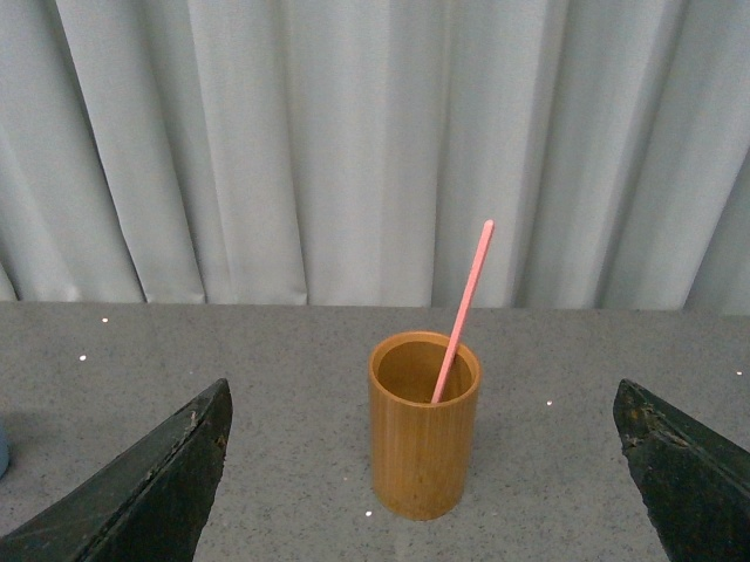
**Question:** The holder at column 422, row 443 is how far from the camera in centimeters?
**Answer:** 32.6 cm

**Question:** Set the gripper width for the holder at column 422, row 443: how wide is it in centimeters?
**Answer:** 7.3 cm

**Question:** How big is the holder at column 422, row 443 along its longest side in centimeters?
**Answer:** 14.8 cm

